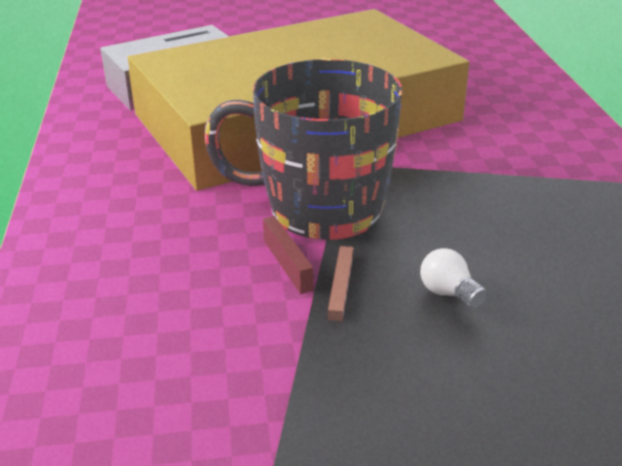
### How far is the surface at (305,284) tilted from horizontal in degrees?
90°

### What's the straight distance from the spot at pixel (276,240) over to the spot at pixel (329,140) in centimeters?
7.6 centimeters

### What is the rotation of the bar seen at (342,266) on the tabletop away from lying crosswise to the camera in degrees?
82°

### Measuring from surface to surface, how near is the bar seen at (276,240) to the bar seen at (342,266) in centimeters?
1.3 centimeters

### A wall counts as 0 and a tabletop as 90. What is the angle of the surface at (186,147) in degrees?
0°

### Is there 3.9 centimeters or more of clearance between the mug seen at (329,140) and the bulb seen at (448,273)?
yes

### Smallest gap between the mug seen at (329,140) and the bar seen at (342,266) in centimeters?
1.8 centimeters

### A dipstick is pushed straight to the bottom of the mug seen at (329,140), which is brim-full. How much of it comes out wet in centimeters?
9.0 centimeters

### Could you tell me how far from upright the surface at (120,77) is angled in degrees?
1°

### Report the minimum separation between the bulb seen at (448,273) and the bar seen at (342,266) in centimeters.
4.5 centimeters

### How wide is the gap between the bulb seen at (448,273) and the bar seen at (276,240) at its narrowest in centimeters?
6.7 centimeters

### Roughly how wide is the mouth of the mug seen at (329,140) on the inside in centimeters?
9.5 centimeters

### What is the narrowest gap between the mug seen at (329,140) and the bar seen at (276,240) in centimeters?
0.6 centimeters

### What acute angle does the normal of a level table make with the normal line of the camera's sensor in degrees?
56°

